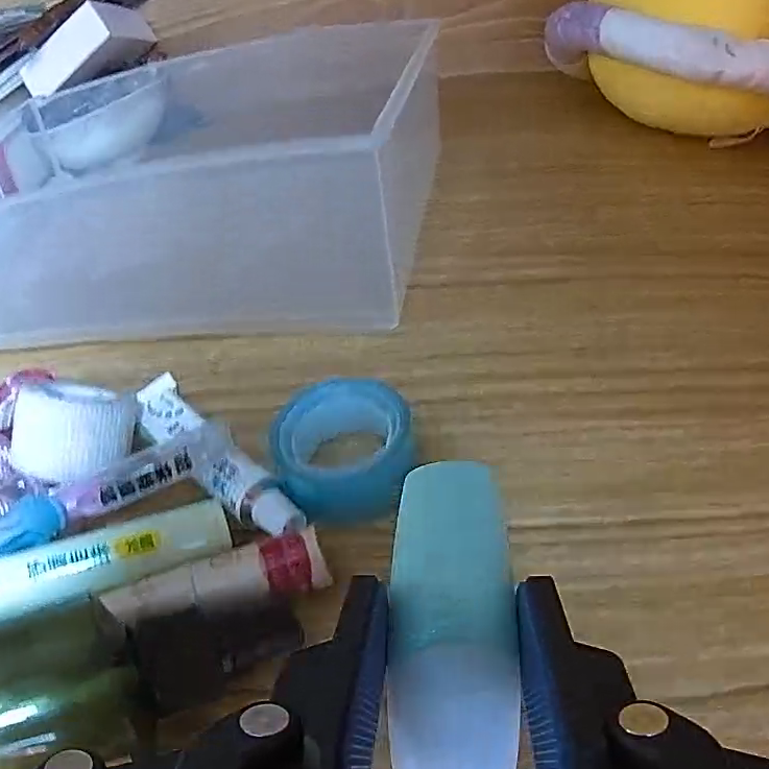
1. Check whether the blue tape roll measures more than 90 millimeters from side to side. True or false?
False
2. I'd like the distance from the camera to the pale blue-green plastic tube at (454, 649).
The camera depth at the pale blue-green plastic tube at (454, 649) is 101 millimeters.
